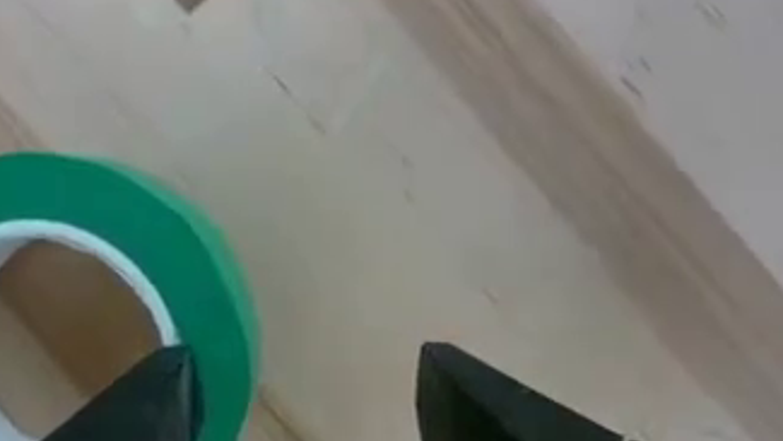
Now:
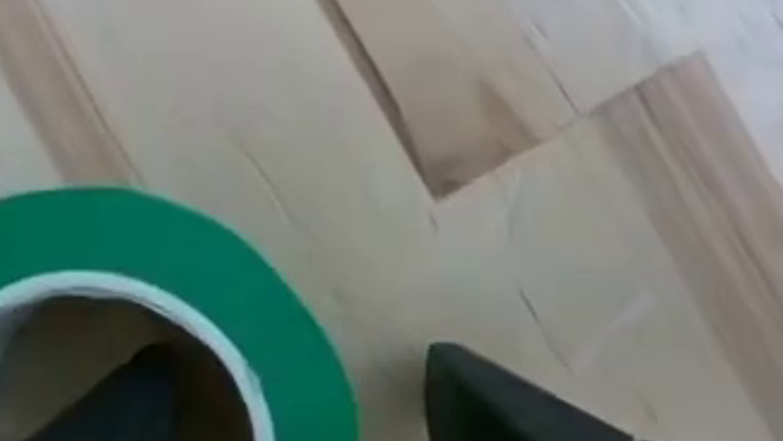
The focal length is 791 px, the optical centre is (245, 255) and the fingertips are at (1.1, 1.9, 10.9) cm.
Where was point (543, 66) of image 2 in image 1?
out of view
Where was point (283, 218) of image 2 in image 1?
[69, 56]
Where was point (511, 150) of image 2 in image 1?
out of view
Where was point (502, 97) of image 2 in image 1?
out of view
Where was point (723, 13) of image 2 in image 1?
out of view
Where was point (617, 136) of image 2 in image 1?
out of view
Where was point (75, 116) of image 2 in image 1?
out of view
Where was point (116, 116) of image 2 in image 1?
out of view
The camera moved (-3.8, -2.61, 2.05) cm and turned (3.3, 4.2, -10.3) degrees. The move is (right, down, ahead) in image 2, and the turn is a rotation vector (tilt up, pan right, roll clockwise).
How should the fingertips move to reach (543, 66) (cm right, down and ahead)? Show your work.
In image 1: out of view, so can't triangulate
Depth by eye: about 10.7 cm
Right of the camera = (x - centre x) * depth / focal length = (543 - 245) * 10.7 / 791 = 4.0 cm
Down from the camera = (y - centre y) * depth / focal length = (66 - 255) * 10.7 / 791 = -2.6 cm
Offset = (right, down, depth) - fingertips = (4.0, -2.6, 10.7) - (1.1, 1.9, 10.9) = (2.9, -4.5, -0.2) cm
Is that point where the fingertips would close? no
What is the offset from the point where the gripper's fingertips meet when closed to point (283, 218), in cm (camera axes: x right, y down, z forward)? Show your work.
In image 1: (69, 56)
Lens distortion: small
Without the rotation = (69, 56) rotated by (-3.3, -4.2, 10.3) degrees = (45, 67)
Disparity in x = 45 - 283 = -238 px
Pixels from centre = 45 - 245 = -200 px
Depth = (focal length * move right - pixels from centre * move ahead) / disparity = (791 * (-3.8) - (-200) * 2.05) / (-238) = (-3005.8 - (-410)) / (-238) = -2595.8 / (-238) = 10.9 cm
Right of the camera = (x - centre x) * depth / focal length = (283 - 245) * 10.9 / 791 = 0.5 cm
Down from the camera = (y - centre y) * depth / focal length = (218 - 255) * 10.9 / 791 = -0.5 cm
Offset = (right, down, depth) - fingertips = (0.5, -0.5, 10.9) - (1.1, 1.9, 10.9) = (-0.6, -2.4, 0.0) cm
Is that point where the fingertips would close? no
